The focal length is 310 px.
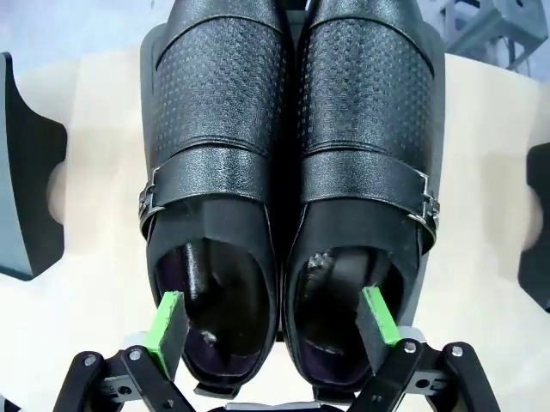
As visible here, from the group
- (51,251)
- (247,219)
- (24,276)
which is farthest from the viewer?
(51,251)

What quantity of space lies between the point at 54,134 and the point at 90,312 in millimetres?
222

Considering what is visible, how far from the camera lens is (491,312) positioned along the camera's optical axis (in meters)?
0.29

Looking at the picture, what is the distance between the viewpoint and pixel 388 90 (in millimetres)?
133

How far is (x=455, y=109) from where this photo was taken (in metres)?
0.29

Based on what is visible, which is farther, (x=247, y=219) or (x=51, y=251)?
(x=51, y=251)

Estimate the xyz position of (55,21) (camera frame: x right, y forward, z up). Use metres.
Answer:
(-1.080, 1.047, 0.936)

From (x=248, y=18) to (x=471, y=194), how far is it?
28.4 cm

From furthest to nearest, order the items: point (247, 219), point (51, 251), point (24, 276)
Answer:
point (51, 251) → point (24, 276) → point (247, 219)

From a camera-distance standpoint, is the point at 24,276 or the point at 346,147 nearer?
the point at 346,147

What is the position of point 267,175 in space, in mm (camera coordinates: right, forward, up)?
(-3, 137, 16)

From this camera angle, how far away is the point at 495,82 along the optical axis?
28.1 centimetres

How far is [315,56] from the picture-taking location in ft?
0.47

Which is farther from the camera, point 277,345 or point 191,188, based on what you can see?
point 277,345

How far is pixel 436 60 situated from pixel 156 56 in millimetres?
193

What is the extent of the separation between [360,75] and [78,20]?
1540mm

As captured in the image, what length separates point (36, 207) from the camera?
0.28 metres

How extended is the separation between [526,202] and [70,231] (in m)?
0.55

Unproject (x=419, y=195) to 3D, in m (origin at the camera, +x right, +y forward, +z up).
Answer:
(0.065, 0.130, 0.007)

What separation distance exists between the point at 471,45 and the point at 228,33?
1.28 meters

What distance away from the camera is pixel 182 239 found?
5.21 inches

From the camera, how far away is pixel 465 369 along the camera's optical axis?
0.08 metres

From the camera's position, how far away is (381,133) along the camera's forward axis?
13.1cm
